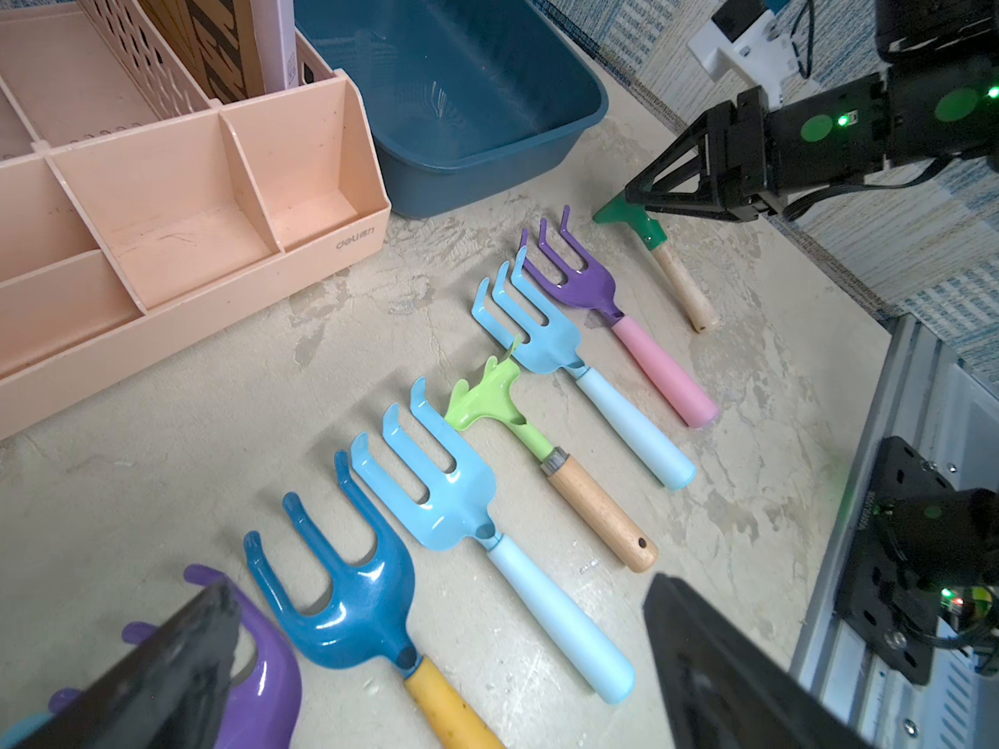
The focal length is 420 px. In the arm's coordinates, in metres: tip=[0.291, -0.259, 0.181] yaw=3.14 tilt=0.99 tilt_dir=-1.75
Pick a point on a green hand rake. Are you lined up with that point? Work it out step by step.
Green hand rake: at (676, 275)
Where the gripper would land if it went straight down: (375, 605)
Gap right in the image: about 0.265 m
Gap up in the image: about 0.258 m
Image right, in the arm's axes = (cos(yaw), sin(yaw)) = (cos(3.14), sin(3.14)) = (-1.000, 0.002)
Image up, in the arm's axes = (-sin(yaw), cos(yaw)) = (-0.002, -1.000)
Move = gap right * image right + gap up * image up = 0.265 * (-1.000, 0.002) + 0.258 * (-0.002, -1.000) = (-0.266, -0.257) m
Goal = tip + move = (0.291, -0.259) + (-0.266, -0.257) = (0.025, -0.516) m
Distance to move = sqrt((-0.266)^2 + (-0.257)^2) = 0.370 m
Lined up (within 0.02 m)? 0.370 >= 0.02, so no
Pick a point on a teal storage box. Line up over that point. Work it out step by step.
Teal storage box: at (453, 175)
Where the gripper would land if it went straight down: (375, 605)
Gap right in the image: about 0.029 m
Gap up in the image: about 0.250 m
Image right, in the arm's axes = (cos(yaw), sin(yaw)) = (cos(3.14), sin(3.14)) = (-1.000, 0.002)
Image up, in the arm's axes = (-sin(yaw), cos(yaw)) = (-0.002, -1.000)
Move = gap right * image right + gap up * image up = 0.029 * (-1.000, 0.002) + 0.250 * (-0.002, -1.000) = (-0.030, -0.250) m
Goal = tip + move = (0.291, -0.259) + (-0.030, -0.250) = (0.261, -0.509) m
Distance to move = sqrt((-0.030)^2 + (-0.250)^2) = 0.252 m
Lined up already (within 0.02 m)? 0.252 >= 0.02, so no
